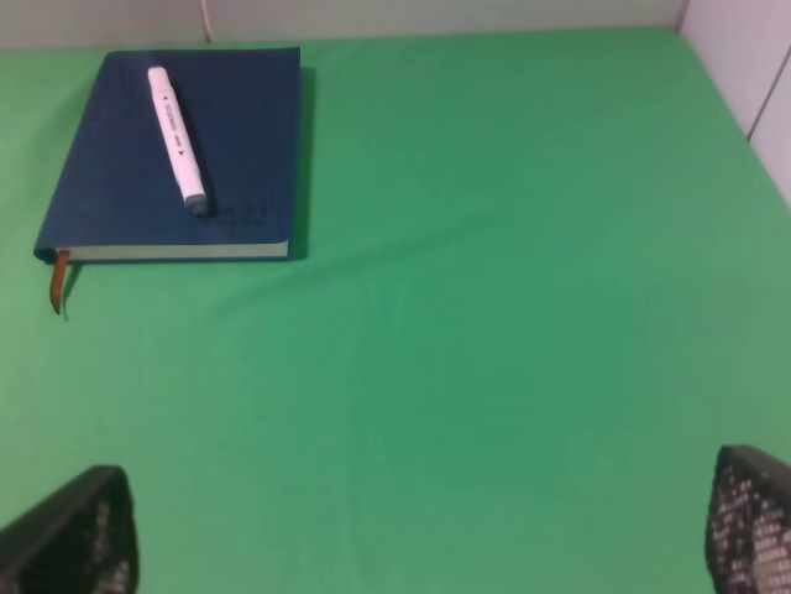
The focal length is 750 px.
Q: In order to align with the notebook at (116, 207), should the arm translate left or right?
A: Left.
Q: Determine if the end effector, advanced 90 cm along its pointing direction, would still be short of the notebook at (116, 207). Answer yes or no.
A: No.
